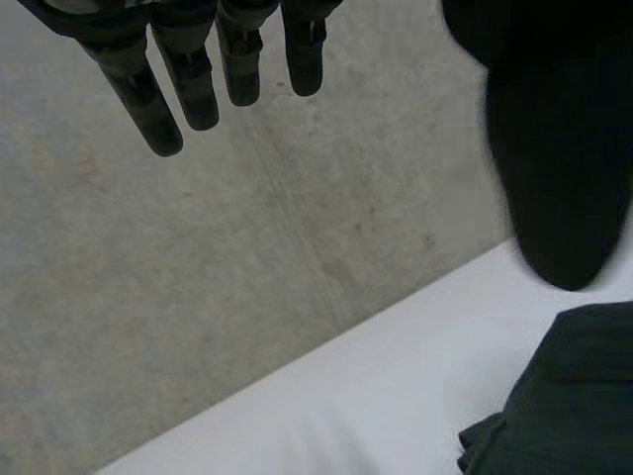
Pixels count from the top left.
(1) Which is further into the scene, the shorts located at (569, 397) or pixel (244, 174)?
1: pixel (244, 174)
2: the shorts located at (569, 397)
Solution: 1: pixel (244, 174)
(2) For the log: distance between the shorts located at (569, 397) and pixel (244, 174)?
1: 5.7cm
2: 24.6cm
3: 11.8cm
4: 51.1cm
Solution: 4: 51.1cm
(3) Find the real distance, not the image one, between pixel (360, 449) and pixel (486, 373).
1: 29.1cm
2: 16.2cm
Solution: 2: 16.2cm
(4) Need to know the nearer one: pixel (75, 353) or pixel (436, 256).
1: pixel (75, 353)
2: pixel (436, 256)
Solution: 1: pixel (75, 353)
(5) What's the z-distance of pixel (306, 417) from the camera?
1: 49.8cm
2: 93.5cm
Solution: 1: 49.8cm
